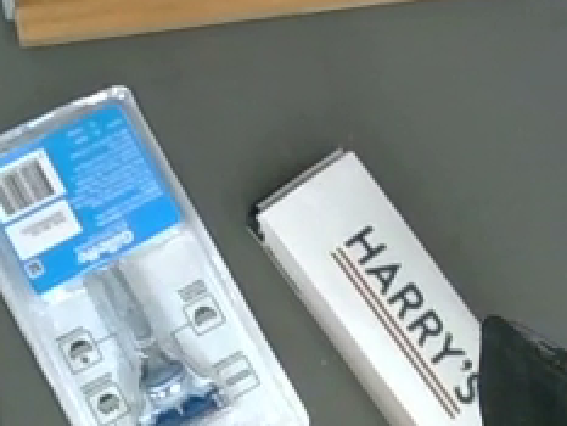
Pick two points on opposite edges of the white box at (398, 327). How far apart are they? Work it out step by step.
Actual size: about 6.0 cm
Endpoints: (348, 364), (451, 290)
Size in pixels = sqrt((451 - 348)^2 + (364 - 290)^2) = 127 px
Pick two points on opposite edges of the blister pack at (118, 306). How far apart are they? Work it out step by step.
Actual size: about 10.1 cm
Endpoints: (34, 351), (217, 254)
Size in pixels = sqrt((217 - 34)^2 + (351 - 254)^2) = 207 px
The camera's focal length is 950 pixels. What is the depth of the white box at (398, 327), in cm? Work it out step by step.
Distance from the camera = focal length * actual size / size in pixels = 950 * 6.0 / 127 = 44.9 cm
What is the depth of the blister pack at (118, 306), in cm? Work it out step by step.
Distance from the camera = focal length * actual size / size in pixels = 950 * 10.1 / 207 = 46.4 cm
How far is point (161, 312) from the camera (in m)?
0.467
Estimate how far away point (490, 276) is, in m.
0.496
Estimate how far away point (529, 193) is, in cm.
50.9
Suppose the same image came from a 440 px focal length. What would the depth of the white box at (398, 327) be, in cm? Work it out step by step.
Distance from the camera = focal length * actual size / size in pixels = 440 * 6.0 / 127 = 20.8 cm
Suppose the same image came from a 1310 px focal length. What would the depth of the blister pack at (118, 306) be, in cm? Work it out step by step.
Distance from the camera = focal length * actual size / size in pixels = 1310 * 10.1 / 207 = 63.9 cm
